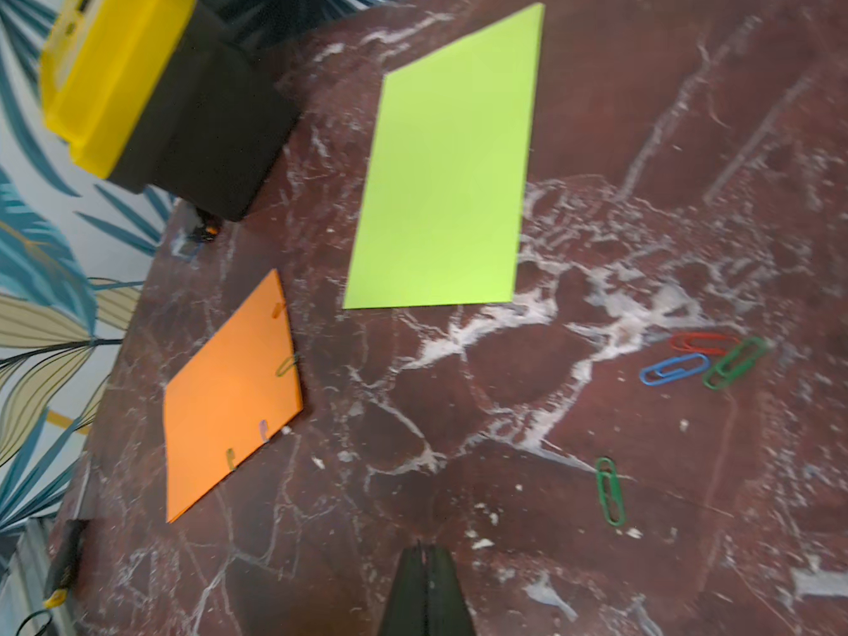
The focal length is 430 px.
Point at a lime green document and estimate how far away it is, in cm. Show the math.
Position in the image: (442, 212)
Opposite edges: (428, 305), (458, 41)
Span in pixels = √((458 - 428)² + (305 - 41)²) = 266 px
Actual span ≈ 21.2 cm
Depth = focal length · actual span / span in pixels = 430 · 21.2 / 266 = 34.3 cm
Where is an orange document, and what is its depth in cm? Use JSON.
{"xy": [235, 392], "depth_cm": 40.8}
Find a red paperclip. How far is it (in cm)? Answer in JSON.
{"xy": [682, 342], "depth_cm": 20.3}
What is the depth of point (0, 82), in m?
0.548
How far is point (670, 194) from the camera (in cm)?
22.3
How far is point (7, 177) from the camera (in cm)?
56.9
